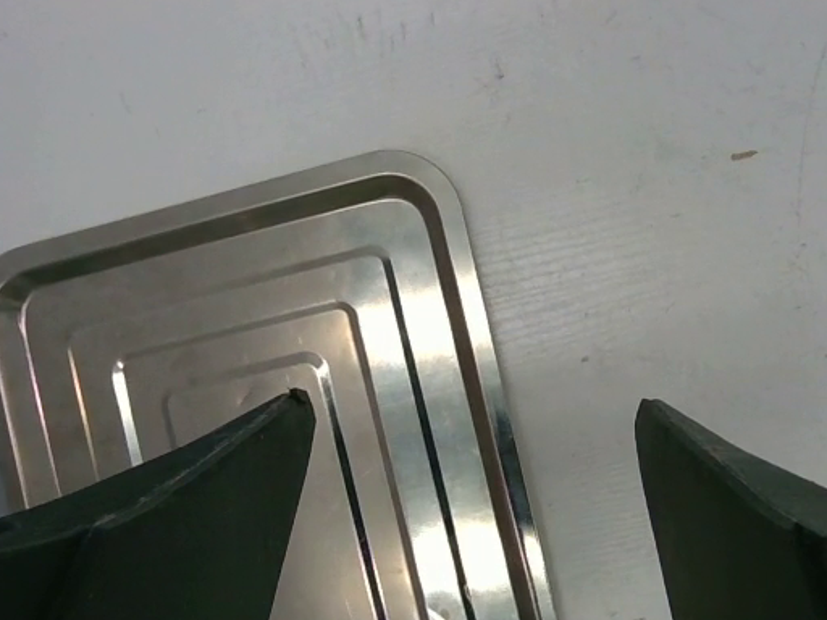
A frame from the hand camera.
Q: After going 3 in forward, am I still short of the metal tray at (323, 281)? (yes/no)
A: yes
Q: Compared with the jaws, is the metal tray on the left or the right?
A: left
